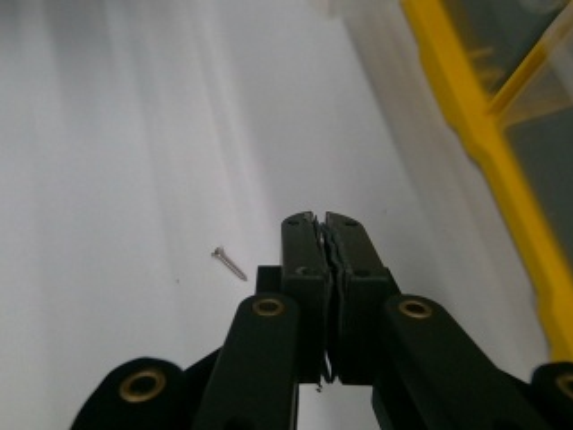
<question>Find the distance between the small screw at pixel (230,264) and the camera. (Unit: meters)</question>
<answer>about 0.225 meters</answer>
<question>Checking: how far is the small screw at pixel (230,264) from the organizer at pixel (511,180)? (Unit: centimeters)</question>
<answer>about 16.1 centimeters</answer>
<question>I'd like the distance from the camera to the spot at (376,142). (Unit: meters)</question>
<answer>about 0.246 meters</answer>
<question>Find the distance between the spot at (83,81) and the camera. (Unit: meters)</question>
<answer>about 0.271 meters</answer>
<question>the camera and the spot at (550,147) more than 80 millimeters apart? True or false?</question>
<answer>true</answer>
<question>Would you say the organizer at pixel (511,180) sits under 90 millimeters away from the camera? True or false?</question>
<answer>false</answer>
